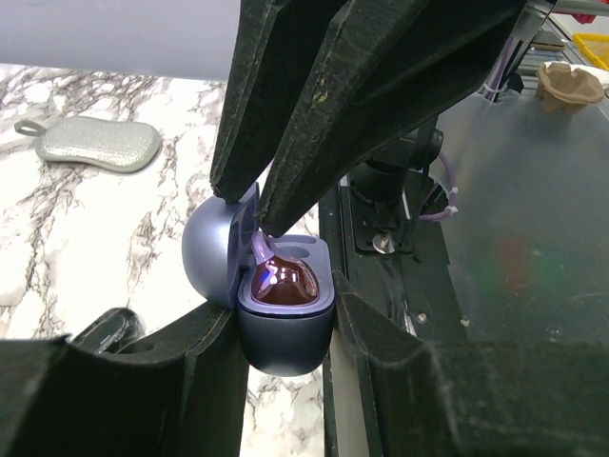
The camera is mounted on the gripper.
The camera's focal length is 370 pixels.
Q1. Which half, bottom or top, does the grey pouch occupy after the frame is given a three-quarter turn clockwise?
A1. bottom

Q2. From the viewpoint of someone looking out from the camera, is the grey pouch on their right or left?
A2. left

